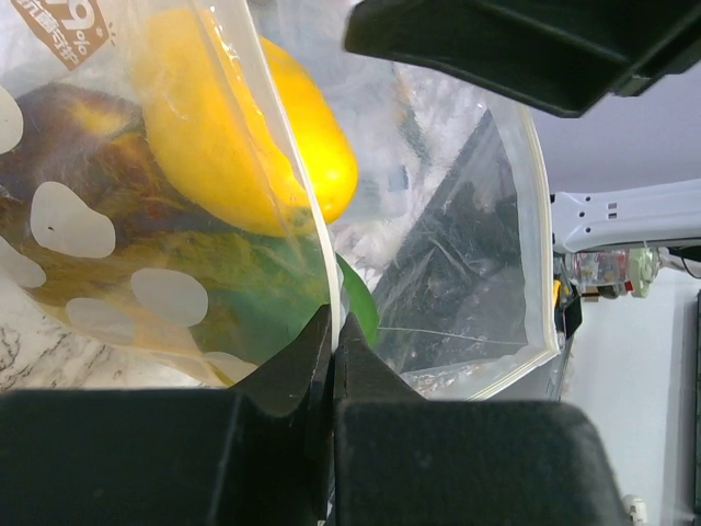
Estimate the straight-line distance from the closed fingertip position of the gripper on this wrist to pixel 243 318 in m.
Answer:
0.045

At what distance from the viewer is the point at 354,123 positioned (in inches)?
17.28

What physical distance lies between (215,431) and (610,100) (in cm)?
80.7

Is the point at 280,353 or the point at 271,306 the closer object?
the point at 280,353

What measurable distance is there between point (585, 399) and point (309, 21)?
9.267ft

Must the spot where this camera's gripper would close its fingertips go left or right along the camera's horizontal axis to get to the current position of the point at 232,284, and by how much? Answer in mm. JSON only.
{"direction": "left", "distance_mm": 41}

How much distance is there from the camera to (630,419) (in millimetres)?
2409

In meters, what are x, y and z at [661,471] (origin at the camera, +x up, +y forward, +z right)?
(-1.070, 2.233, 1.619)

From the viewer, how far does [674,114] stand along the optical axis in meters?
0.635

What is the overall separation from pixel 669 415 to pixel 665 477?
318 mm

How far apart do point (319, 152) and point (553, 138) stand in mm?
730

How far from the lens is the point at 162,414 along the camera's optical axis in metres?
0.032

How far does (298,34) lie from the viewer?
1.226 feet

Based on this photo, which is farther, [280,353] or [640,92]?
[640,92]

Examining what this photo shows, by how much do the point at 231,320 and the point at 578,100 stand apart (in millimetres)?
149

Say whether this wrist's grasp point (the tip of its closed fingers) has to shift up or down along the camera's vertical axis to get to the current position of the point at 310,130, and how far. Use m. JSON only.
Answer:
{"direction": "up", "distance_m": 0.068}

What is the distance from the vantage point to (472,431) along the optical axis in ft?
0.104

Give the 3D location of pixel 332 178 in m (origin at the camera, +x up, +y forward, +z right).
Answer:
(0.033, 0.156, -0.008)

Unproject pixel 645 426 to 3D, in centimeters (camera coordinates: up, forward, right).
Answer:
(-88.0, 235.5, 162.3)

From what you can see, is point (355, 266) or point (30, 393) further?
point (355, 266)

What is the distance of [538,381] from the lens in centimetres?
84.9

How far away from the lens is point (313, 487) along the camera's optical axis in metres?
0.072

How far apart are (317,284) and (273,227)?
24 millimetres

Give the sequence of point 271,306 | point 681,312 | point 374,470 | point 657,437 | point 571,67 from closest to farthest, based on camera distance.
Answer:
point 374,470
point 571,67
point 271,306
point 657,437
point 681,312

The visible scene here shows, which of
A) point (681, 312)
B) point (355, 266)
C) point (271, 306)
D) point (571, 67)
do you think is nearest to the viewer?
point (571, 67)

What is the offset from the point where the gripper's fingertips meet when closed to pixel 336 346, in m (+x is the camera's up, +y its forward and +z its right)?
(-0.001, -0.041, 0.002)

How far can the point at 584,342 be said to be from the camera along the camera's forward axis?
2732 mm
